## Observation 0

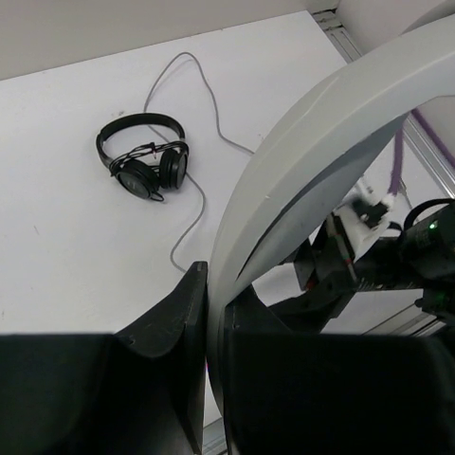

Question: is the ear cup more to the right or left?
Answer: Left.

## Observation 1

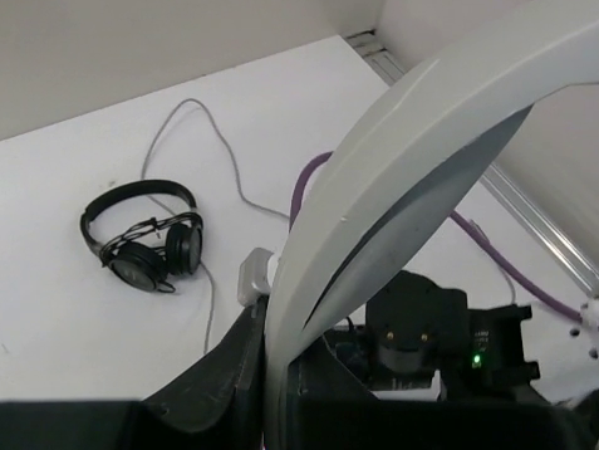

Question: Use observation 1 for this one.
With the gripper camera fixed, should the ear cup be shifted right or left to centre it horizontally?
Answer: Right.

